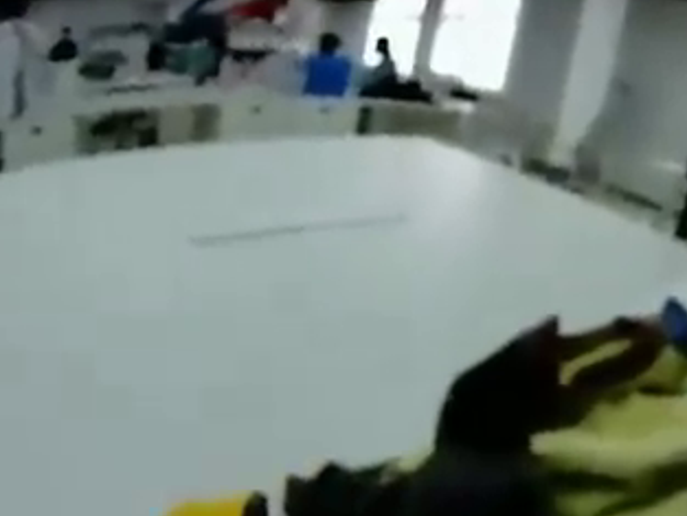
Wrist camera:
The crumpled garment located at 538,468 is how far from pixel 336,396? About 15.2 centimetres, straight-line.
How much extra distance from the camera does the white table located at 110,337 have compared with the crumpled garment located at 538,468? The gap is 17.7 centimetres.
I need to know if pixel 530,460 is closer than 7 centimetres to the camera. True or false? False
distance from camera to pixel 573,514? 15.4 centimetres from the camera.
Find the distance between pixel 336,396 and the camera. Roughly 28.6 centimetres from the viewpoint.
Of pixel 598,53 and pixel 154,58, which sits deeper in the scene? Pixel 154,58 is farther.
Judging from the image, how far is pixel 154,58 from the white table located at 110,337? Around 572.5 centimetres, point to point.
How far from the camera would you say pixel 172,468 is? Looks like 22.4 centimetres.
